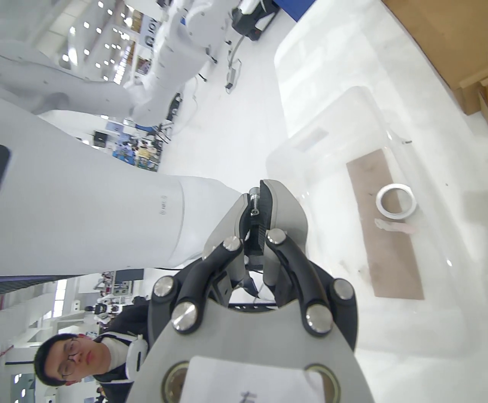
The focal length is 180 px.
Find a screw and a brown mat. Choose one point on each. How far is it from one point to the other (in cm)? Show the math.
Screw: pixel (255, 196), depth ≈ 12.6 cm
Brown mat: pixel (392, 266), depth ≈ 24.9 cm
Offset in the image plane ≈ 21.9 cm
Depth offset = 24.9 - 12.6 = 12.3 cm
Straight-line distance = √(offset in the image plane² + depth offset²) = √(21.9² + 12.3²) = 25.1 cm
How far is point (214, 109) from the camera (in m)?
2.656
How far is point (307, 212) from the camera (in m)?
0.376
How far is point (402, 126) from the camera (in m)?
0.265
